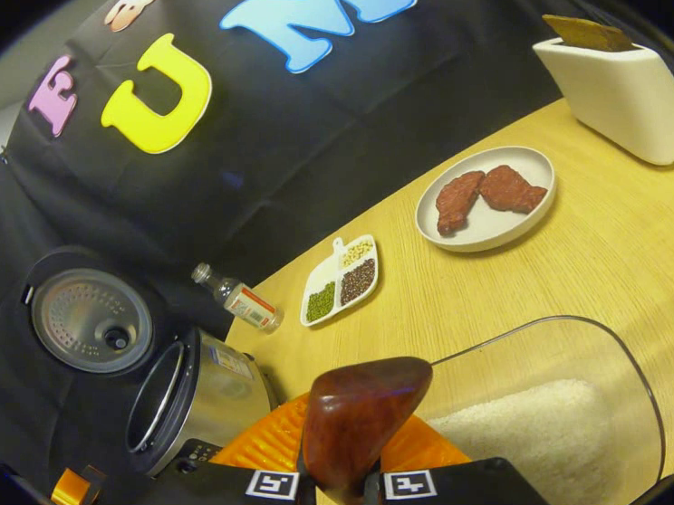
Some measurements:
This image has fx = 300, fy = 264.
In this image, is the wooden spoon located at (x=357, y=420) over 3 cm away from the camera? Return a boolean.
True
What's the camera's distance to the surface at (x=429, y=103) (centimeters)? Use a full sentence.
The z-distance from the camera to the surface at (x=429, y=103) is 51.5 cm.
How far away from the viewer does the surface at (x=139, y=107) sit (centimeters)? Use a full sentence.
The surface at (x=139, y=107) appears at a camera distance of 47.9 cm.
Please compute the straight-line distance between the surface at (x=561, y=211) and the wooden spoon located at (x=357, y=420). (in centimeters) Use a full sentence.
The estimated distance from the wooden spoon located at (x=357, y=420) to the surface at (x=561, y=211) is 34.6 cm.
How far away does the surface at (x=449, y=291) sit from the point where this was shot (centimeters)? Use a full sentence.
The distance between the lens and the surface at (x=449, y=291) is 31.4 cm.
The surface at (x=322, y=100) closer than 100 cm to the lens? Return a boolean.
True
